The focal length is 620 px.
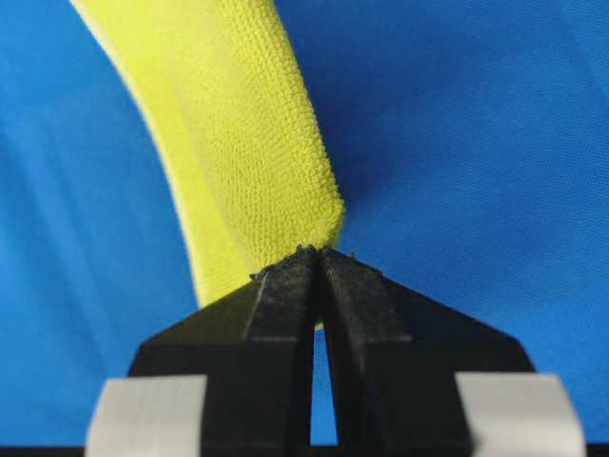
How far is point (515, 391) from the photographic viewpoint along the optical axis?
77 mm

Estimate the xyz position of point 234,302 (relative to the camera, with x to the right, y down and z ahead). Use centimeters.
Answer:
(-1.1, 1.1, 10.6)

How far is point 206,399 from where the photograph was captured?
77 mm

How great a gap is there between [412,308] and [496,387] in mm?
27

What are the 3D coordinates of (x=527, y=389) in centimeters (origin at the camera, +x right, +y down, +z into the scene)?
(2.8, 1.9, 7.7)

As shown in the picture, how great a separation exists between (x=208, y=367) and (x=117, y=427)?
13mm

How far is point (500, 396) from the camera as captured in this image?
77 millimetres

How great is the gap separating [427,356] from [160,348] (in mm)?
36

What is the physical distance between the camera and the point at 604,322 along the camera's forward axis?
0.898 feet

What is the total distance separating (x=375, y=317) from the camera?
0.10 m

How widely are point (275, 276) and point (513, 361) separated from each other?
55 mm

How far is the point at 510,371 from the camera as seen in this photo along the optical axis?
0.08m

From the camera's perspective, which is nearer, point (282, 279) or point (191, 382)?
point (191, 382)

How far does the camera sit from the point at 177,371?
7.8 centimetres

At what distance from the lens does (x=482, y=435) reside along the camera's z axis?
76 millimetres

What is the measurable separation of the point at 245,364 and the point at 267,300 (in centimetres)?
2.7

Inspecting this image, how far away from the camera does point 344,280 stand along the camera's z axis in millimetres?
121

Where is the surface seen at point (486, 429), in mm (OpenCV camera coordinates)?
(23, 24, 76)

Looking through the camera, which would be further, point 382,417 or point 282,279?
point 282,279
